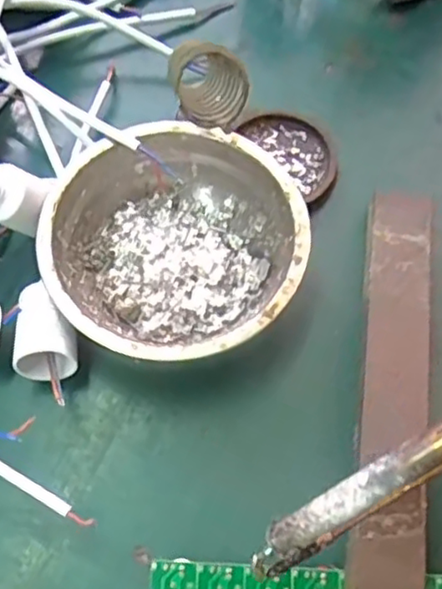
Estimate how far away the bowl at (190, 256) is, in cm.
32.4
